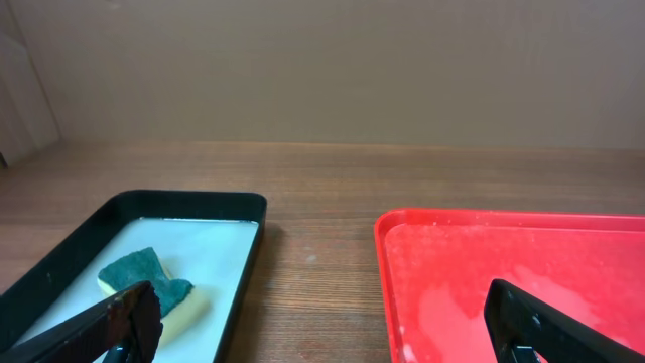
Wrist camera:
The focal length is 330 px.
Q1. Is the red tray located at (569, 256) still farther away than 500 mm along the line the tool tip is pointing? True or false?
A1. False

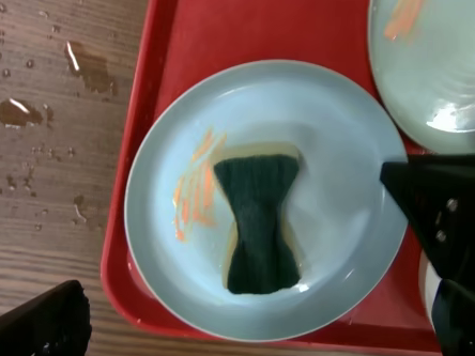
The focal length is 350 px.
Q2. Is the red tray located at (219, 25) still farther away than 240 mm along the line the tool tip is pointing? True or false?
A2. False

